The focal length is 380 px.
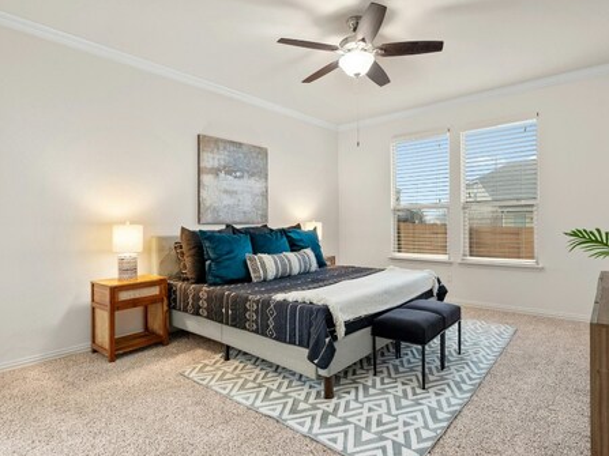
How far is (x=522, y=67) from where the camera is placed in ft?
12.4

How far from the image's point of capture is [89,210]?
350cm

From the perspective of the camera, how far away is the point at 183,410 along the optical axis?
93.0 inches

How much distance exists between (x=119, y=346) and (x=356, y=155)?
4.20 meters

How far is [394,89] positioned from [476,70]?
3.07 feet

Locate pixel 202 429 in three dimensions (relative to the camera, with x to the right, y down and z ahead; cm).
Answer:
(-56, 112, 215)

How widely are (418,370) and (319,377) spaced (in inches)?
30.8

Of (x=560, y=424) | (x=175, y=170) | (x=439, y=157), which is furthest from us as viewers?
(x=439, y=157)

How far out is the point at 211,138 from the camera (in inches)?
173

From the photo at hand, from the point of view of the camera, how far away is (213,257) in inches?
141

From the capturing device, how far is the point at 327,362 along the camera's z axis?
237cm

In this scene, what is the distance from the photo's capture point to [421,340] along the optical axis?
8.21 ft

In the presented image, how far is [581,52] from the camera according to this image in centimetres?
345

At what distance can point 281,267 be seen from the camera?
3812 mm

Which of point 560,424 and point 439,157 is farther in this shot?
point 439,157

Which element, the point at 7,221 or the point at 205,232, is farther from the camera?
the point at 205,232

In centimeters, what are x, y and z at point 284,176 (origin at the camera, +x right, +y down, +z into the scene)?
(-27, -73, 530)

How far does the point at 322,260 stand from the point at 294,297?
5.99 ft

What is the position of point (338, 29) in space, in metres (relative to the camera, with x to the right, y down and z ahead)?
(0.29, -1.63, 3.05)

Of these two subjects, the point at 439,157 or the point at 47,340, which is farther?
the point at 439,157

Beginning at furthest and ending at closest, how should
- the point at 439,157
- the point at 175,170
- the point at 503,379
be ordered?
the point at 439,157
the point at 175,170
the point at 503,379

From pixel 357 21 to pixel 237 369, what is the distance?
284 cm

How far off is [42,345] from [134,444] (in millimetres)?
1773
